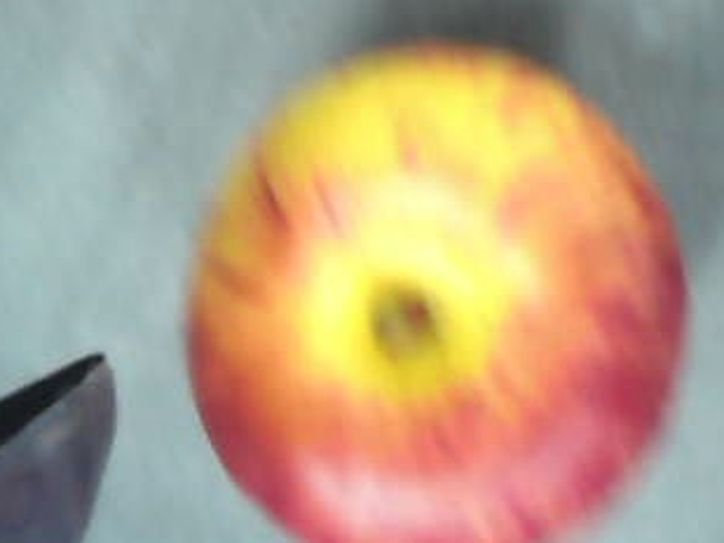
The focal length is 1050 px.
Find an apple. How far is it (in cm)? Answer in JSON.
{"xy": [439, 310], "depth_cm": 13.7}
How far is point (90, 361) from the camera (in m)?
0.125
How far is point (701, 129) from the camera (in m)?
0.201
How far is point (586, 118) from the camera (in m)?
0.149
